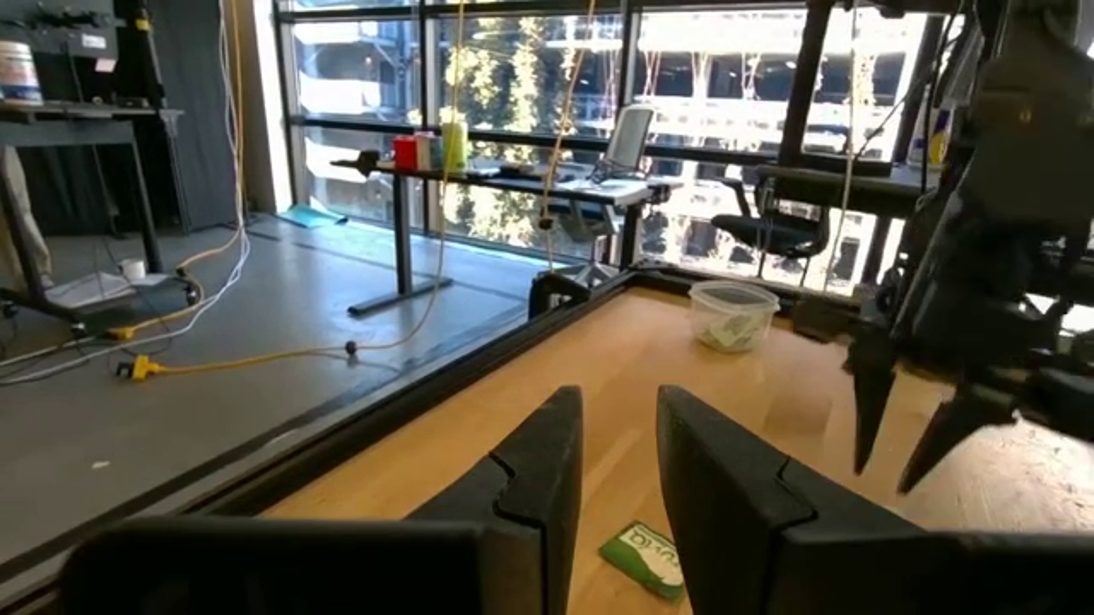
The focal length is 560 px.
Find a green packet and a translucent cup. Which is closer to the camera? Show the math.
Green packet: at (645, 559), depth ≈ 32.8 cm
Translucent cup: at (735, 315), depth ≈ 59.9 cm
Comparison: 32.8 < 59.9
Answer: green packet
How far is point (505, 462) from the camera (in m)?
0.072
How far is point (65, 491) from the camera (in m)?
1.530
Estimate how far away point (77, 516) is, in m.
1.437
